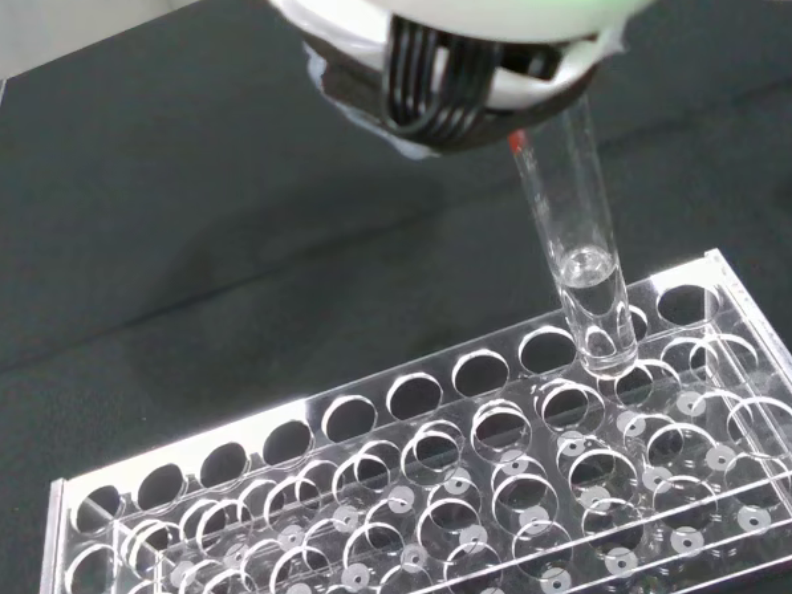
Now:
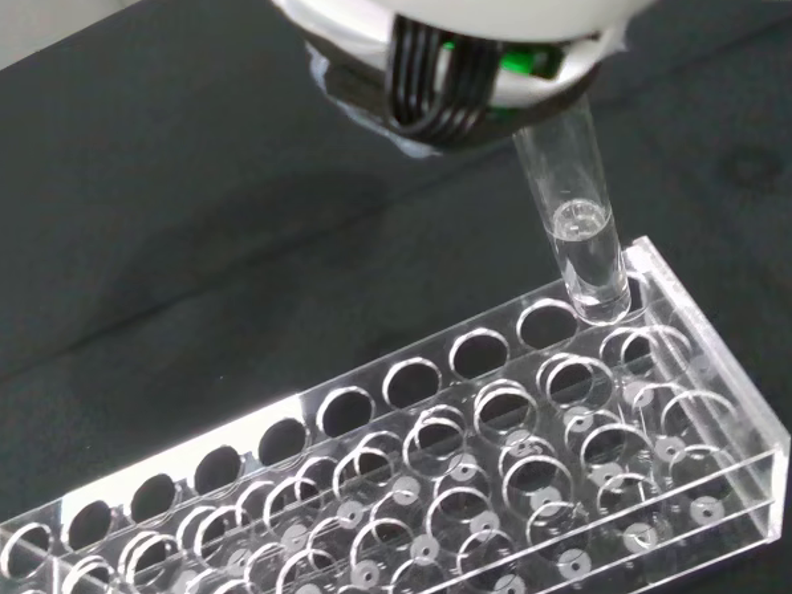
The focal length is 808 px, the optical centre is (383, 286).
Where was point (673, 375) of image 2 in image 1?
[728, 387]
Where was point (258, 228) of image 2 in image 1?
[316, 221]
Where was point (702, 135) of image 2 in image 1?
[762, 161]
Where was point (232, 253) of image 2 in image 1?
[291, 244]
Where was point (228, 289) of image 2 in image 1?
[286, 278]
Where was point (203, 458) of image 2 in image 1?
[272, 431]
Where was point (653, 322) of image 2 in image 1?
[719, 332]
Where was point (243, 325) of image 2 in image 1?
[299, 313]
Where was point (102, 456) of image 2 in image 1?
[157, 428]
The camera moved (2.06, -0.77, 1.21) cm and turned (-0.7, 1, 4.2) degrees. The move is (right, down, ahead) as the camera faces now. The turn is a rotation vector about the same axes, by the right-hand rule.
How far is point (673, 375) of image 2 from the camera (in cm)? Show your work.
Match in image 1: (728, 387)
Lens distortion: small
Corrected for the turn = (728, 387) rotated by (0.7, -1, -4.2) degrees = (717, 352)
Shift in x = 717 - 673 = 44 px
Pixels from centre = 717 - 383 = 334 px
Depth = (focal length · move right - pixels from centre · move ahead) / shift = (808 · 2.06 - 334 · 1.21) / 44 = (1664.48 - 404.14) / 44 = 1260.34 / 44 = 28.6 cm
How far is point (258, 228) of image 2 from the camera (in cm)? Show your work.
Match in image 1: (316, 221)
Lens distortion: small
Corrected for the turn = (316, 221) rotated by (0.7, -1, -4.2) degrees = (297, 217)
Shift in x = 297 - 258 = 39 px
Pixels from centre = 297 - 383 = -86 px
Depth = (focal length · move right - pixels from centre · move ahead) / shift = (808 · 2.06 - (-86) · 1.21) / 39 = (1664.48 - (-104.06)) / 39 = 1768.54 / 39 = 45.3 cm
